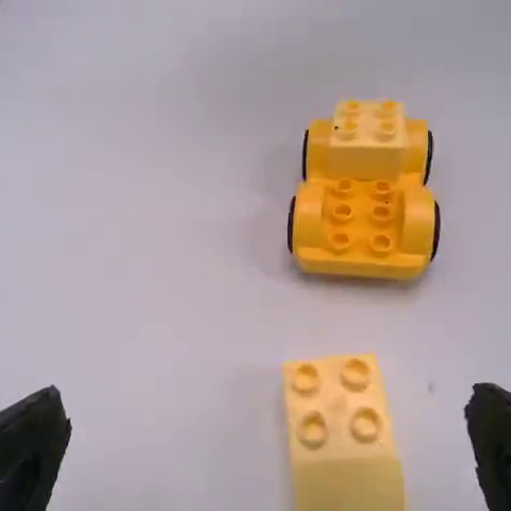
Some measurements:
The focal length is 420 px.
<question>Euclidean distance, fingertips → the light yellow block near <346, 468>?</question>
<answer>46 mm.</answer>
